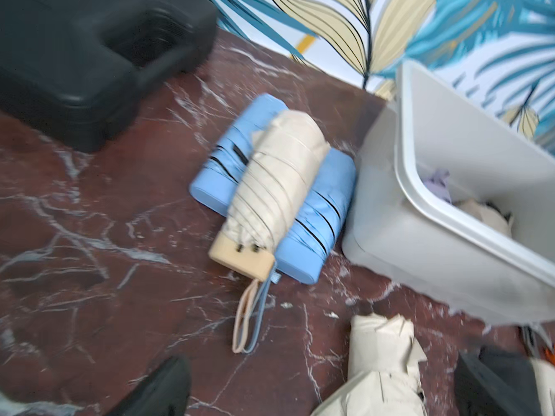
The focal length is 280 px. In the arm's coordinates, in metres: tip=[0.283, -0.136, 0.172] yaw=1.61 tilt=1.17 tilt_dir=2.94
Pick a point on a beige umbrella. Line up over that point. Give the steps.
Beige umbrella: at (374, 391)
Spot straight below the gripper: (214, 401)
Gap right in the picture ≈ 0.118 m
Gap up in the picture ≈ 0.007 m
Picture right, in the arm's axes = (cos(yaw), sin(yaw)) = (cos(1.61), sin(1.61)) = (-0.039, 0.999)
Picture up, in the arm's axes = (-sin(yaw), cos(yaw)) = (-0.999, -0.039)
Move = gap right × picture right + gap up × picture up = 0.118 × (-0.039, 0.999) + 0.007 × (-0.999, -0.039) = (-0.012, 0.118) m
New position = tip + move = (0.283, -0.136) + (-0.012, 0.118) = (0.271, -0.018) m
Length of the move = √((-0.012)² + 0.118²) = 0.119 m
Already lined up (within 0.02 m)? 0.119 ≥ 0.02, so no
